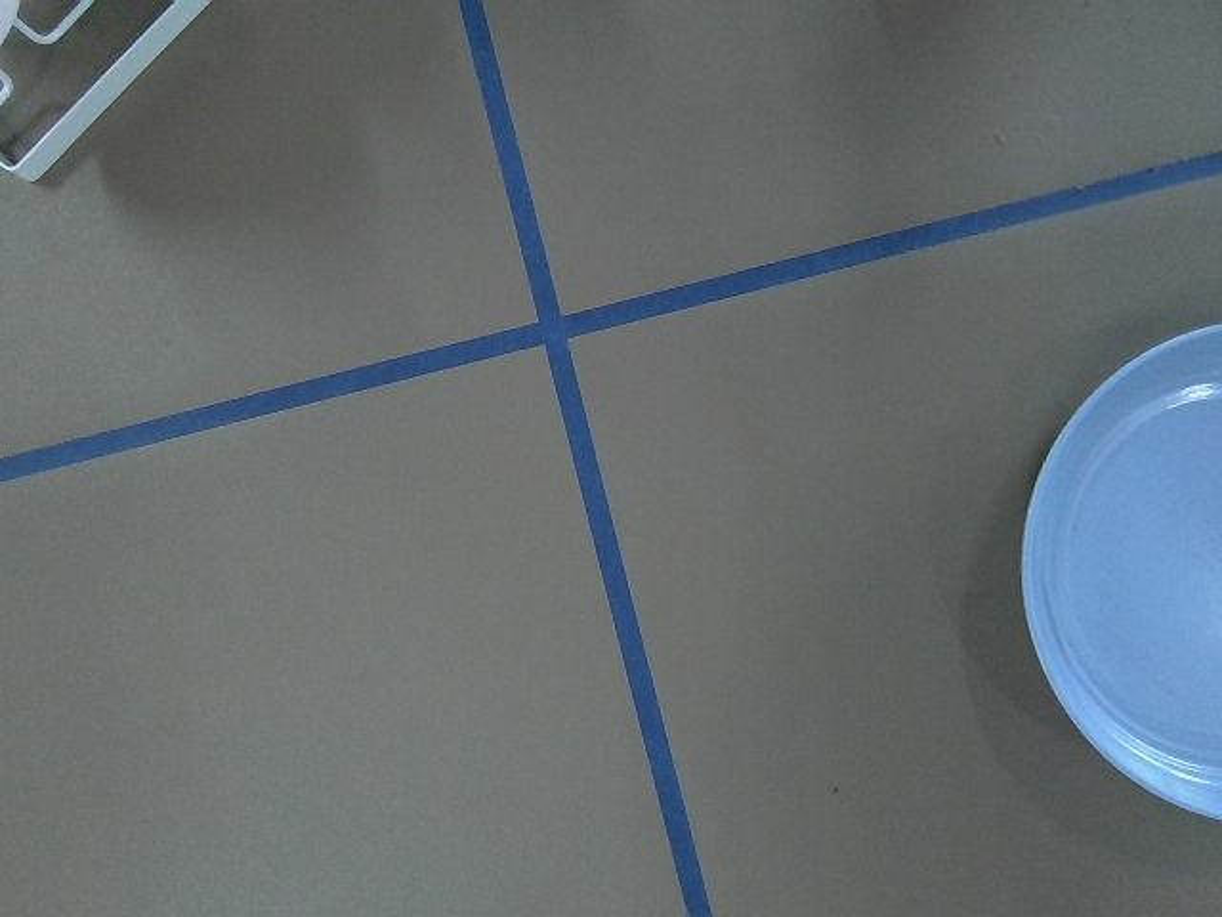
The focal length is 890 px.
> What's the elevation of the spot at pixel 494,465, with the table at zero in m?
~0.000m
